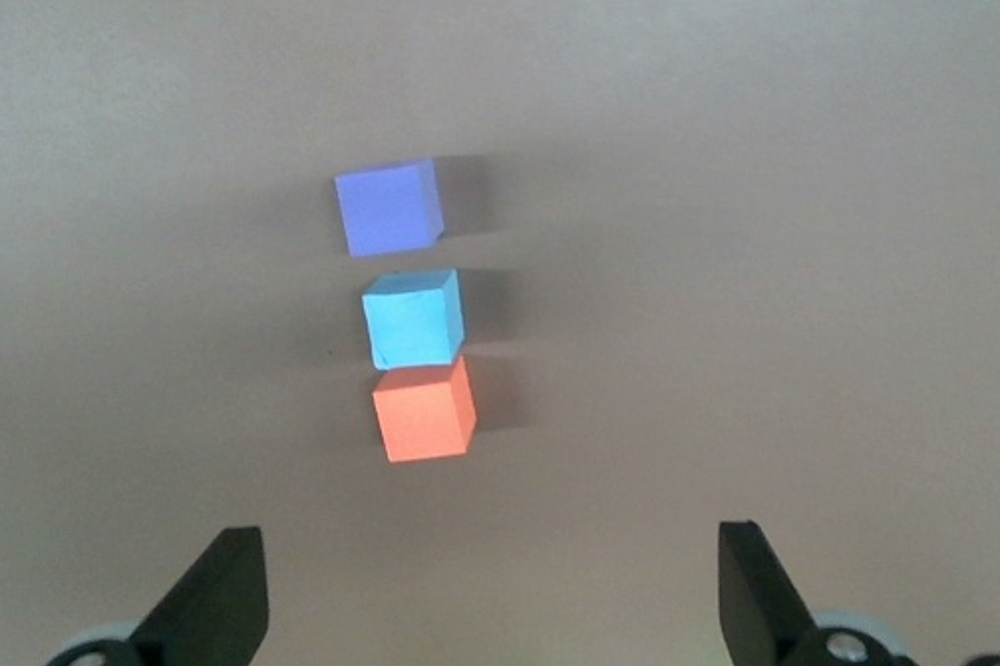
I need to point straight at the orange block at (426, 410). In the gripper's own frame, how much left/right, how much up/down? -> In the gripper's own frame, pointing the fingers straight at the orange block at (426, 410) calls for a shift of 3.0 inches left and 4.3 inches down.
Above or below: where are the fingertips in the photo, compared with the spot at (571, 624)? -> In the photo, the fingertips are above the spot at (571, 624).
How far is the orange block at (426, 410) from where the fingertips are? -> The distance from the fingertips to the orange block at (426, 410) is 17.5 inches.
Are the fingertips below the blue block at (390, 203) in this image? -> Yes.
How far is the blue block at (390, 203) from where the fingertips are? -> The distance from the fingertips to the blue block at (390, 203) is 16.2 inches.
